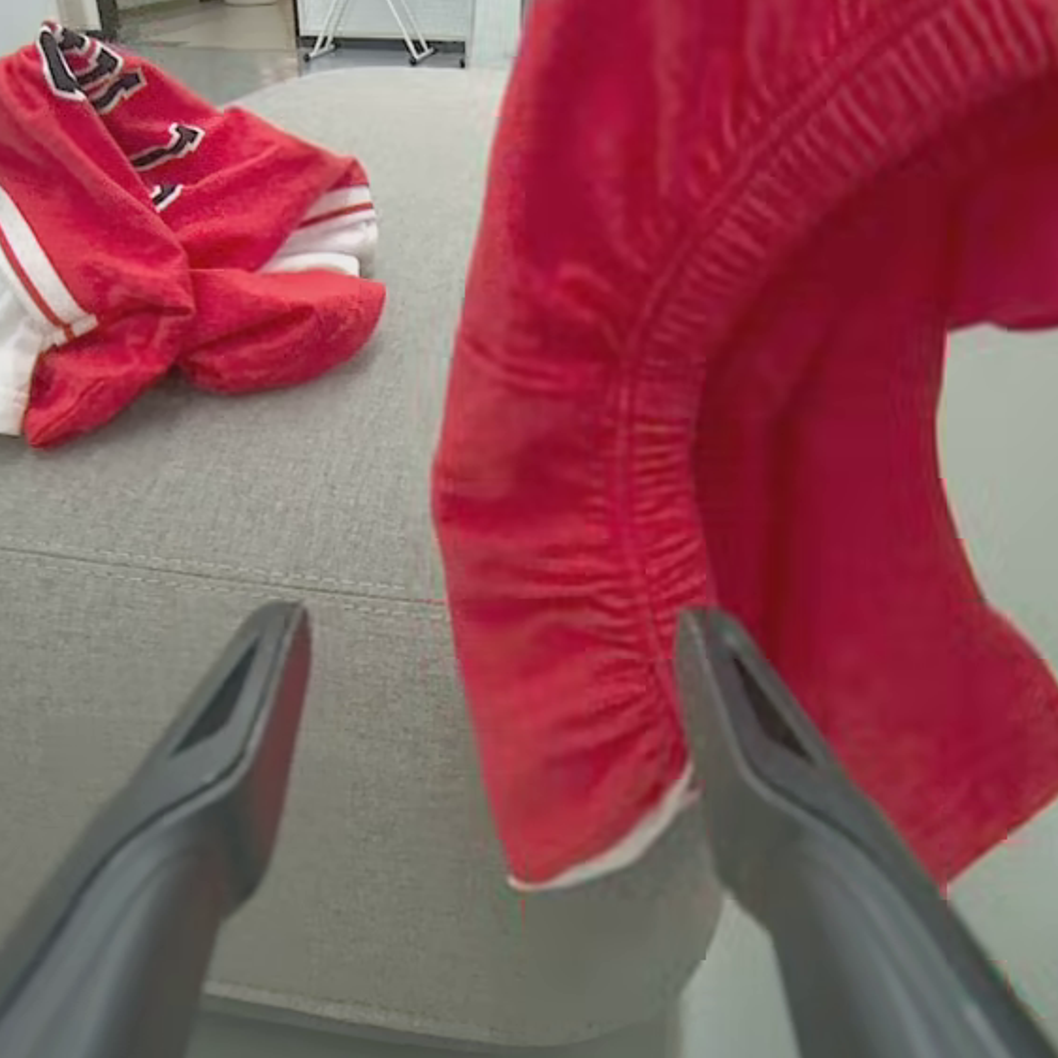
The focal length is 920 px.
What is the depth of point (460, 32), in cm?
317.6
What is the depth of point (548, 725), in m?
0.178
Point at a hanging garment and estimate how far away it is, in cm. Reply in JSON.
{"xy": [765, 390], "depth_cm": 18.3}
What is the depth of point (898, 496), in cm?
19.4
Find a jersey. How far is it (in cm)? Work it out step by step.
Position in the image: (115, 236)
Opposite edges: (84, 35), (170, 376)
Span in the image = √((170 - 84)² + (376 - 35)²) = 352 px
True span ≈ 12.6 cm
Depth = focal length · true span / span in the image = 920 · 12.6 / 352 = 32.9 cm
